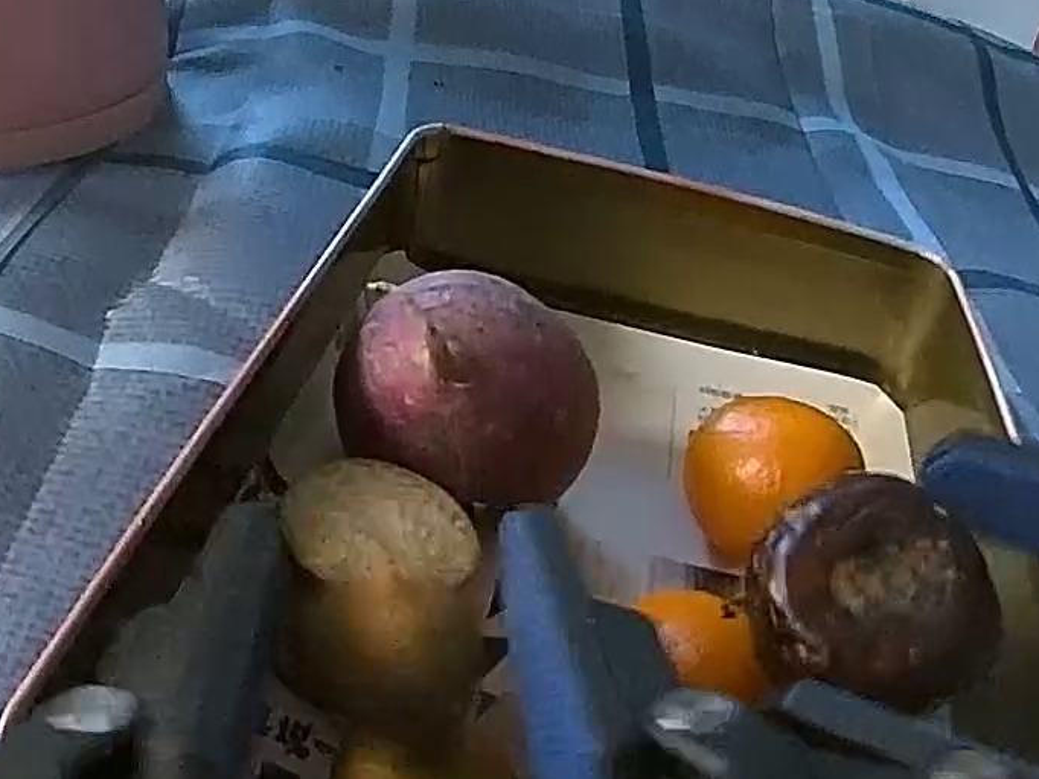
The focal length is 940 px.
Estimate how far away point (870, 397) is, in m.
0.231
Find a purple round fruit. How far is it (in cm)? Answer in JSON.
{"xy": [466, 386], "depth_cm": 15.8}
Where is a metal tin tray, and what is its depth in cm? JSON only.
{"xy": [680, 215], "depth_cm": 23.4}
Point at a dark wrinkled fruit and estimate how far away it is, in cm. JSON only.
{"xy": [870, 589], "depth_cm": 10.9}
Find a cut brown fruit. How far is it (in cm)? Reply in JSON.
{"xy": [383, 581], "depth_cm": 13.3}
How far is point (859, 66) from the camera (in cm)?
40.1
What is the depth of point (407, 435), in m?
0.160
